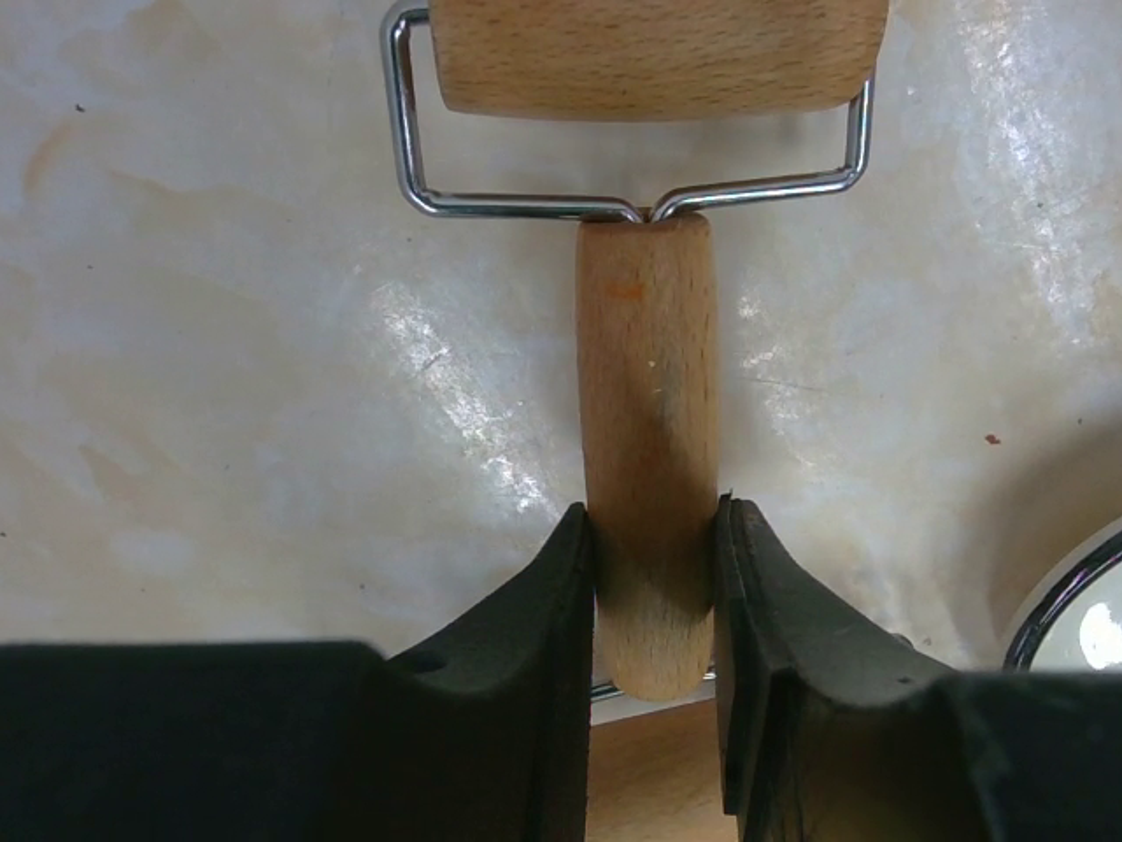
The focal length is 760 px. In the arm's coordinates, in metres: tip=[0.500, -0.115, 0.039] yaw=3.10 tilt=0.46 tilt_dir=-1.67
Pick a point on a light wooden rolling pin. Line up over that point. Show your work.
Light wooden rolling pin: pixel (554, 60)
Going straight down, the gripper lands at: (668, 519)
Error right in the picture ≈ -0.015 m
Error up in the picture ≈ 0.080 m
Picture right, in the arm's axes = (cos(yaw), sin(yaw)) = (cos(3.10), sin(3.10)) = (-0.999, 0.042)
Picture up, in the arm's axes = (-sin(yaw), cos(yaw)) = (-0.042, -0.999)
Move = error right · picture right + error up · picture up = -0.015 · (-0.999, 0.042) + 0.080 · (-0.042, -0.999) = (0.012, -0.081) m
New position = tip + move = (0.500, -0.115) + (0.012, -0.081) = (0.512, -0.196) m
Distance to move = √(0.012² + (-0.081)²) = 0.082 m
Lined up before moving (within 0.02 m)? 0.082 ≥ 0.02, so no
